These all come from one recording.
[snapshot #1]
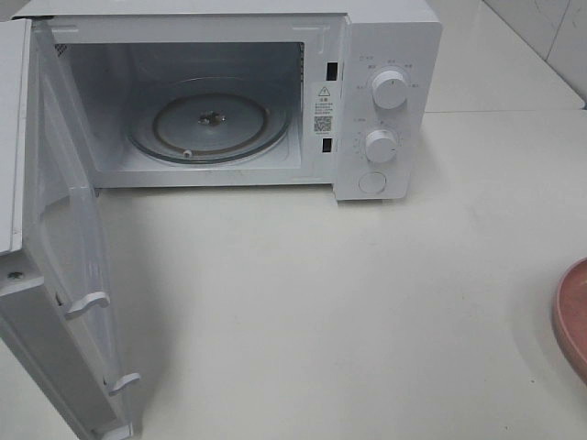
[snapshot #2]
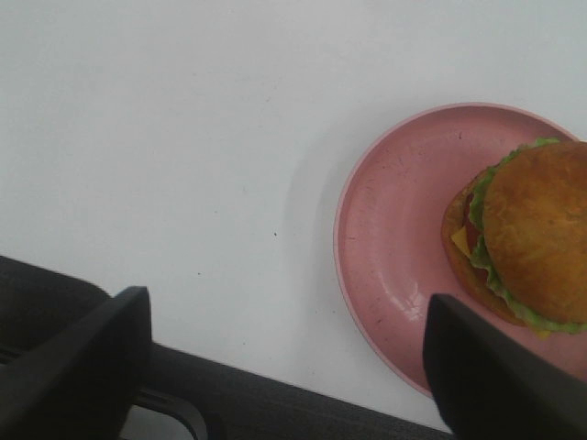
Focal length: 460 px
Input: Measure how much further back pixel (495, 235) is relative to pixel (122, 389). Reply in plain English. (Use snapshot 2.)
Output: Subtracting the depth of pixel (122, 389) from that of pixel (495, 235) gives 154 millimetres.
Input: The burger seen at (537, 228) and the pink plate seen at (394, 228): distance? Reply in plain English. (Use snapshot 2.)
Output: The segment joining the burger seen at (537, 228) and the pink plate seen at (394, 228) has a length of 98 millimetres.
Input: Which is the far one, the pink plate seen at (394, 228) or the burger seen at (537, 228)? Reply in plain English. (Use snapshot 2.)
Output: Of the pink plate seen at (394, 228) and the burger seen at (537, 228), the one with the larger depth is the pink plate.
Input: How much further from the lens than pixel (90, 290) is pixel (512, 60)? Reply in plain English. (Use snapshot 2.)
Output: The front-to-back separation from pixel (90, 290) back to pixel (512, 60) is 54 millimetres.
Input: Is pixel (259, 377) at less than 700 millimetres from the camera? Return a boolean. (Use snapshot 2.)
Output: true
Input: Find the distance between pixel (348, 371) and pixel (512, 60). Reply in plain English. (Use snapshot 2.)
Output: The 3D distance between pixel (348, 371) and pixel (512, 60) comes to 270 millimetres.
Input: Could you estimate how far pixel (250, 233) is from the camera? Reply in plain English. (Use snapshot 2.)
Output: Along the camera's viewing axis, pixel (250, 233) is 321 millimetres out.
